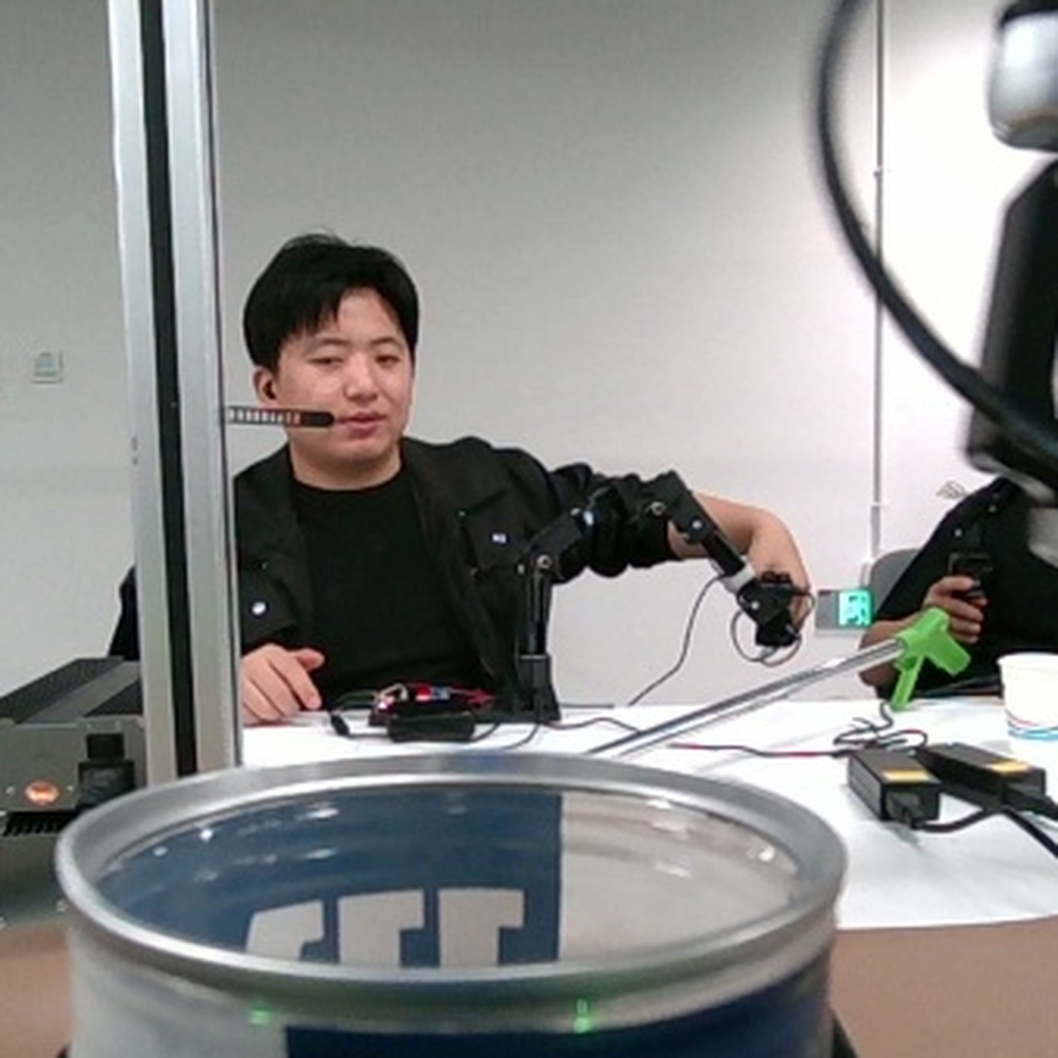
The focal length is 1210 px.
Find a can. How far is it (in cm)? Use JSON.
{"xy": [450, 1037], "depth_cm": 9.1}
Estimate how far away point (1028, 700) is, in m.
1.08
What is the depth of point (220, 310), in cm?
56.4
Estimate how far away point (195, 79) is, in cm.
53.6
